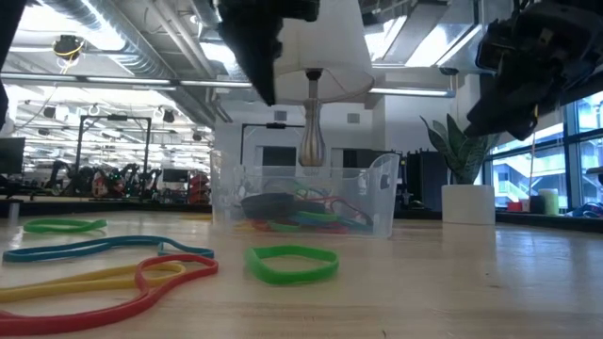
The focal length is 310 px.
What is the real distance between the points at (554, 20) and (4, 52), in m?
0.61
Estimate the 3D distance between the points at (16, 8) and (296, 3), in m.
0.36
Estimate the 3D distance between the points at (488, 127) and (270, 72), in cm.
26.4
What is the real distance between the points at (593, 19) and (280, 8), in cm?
33.9
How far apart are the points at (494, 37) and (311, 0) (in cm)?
22.6
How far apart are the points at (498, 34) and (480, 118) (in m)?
0.11
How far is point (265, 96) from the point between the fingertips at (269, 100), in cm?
1.4
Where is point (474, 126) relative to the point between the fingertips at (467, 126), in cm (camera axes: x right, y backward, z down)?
1.5, -1.3, -0.2
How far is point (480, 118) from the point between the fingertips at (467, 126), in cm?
2.3
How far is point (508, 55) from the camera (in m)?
0.32
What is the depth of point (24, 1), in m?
0.39
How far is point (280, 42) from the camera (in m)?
0.35
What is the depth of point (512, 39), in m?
0.36
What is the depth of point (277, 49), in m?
0.35
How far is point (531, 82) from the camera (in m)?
0.32
